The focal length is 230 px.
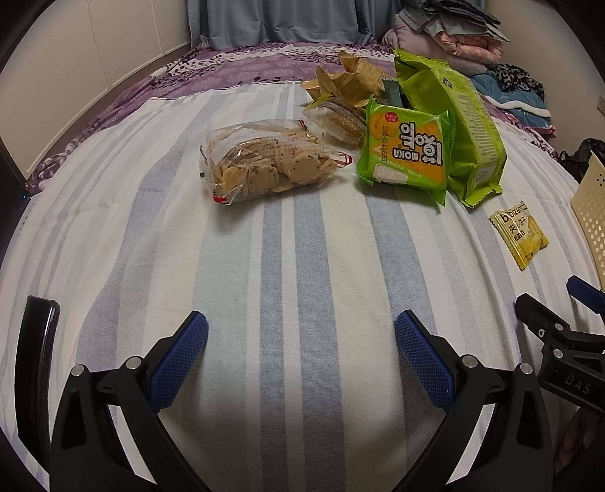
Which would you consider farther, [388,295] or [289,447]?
[388,295]

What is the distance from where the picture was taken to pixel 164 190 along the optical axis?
0.169 m

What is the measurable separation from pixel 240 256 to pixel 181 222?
0.056 meters

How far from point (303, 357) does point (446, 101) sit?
8.04 inches

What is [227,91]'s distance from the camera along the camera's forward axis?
0.459 metres

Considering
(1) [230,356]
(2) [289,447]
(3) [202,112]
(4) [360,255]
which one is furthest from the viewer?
(3) [202,112]

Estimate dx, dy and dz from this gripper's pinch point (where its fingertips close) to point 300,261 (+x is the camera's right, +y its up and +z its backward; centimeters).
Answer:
(0.0, 2.7, -0.1)

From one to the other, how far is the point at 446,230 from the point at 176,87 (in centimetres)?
84.9

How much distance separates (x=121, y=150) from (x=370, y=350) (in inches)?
14.55

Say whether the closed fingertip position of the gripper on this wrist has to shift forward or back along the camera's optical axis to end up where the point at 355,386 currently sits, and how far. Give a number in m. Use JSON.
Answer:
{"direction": "back", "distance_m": 0.036}

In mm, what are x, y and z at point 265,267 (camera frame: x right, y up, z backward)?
(-20, -11, -130)

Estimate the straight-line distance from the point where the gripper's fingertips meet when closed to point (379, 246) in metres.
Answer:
0.061

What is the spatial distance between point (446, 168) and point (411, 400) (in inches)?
6.01

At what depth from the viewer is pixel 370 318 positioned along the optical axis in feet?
0.370

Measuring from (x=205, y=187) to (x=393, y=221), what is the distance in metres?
0.140

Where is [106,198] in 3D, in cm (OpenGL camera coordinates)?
(-20.1, 5.2, -17.6)

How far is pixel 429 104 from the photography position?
14.3 cm

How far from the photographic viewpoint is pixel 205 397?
0.091 m

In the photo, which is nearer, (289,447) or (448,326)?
(289,447)

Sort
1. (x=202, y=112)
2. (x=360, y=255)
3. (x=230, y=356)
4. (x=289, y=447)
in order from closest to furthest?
(x=289, y=447), (x=230, y=356), (x=360, y=255), (x=202, y=112)

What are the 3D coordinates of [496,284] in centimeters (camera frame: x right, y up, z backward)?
(13.5, -2.5, -11.6)

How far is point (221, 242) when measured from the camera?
0.457ft

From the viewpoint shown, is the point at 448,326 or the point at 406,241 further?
the point at 406,241

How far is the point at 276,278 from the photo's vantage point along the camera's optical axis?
0.413 feet

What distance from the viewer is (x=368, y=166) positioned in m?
0.150

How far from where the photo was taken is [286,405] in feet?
0.300

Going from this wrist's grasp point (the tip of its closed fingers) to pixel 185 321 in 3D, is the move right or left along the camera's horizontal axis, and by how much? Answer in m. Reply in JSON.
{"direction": "left", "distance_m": 0.054}
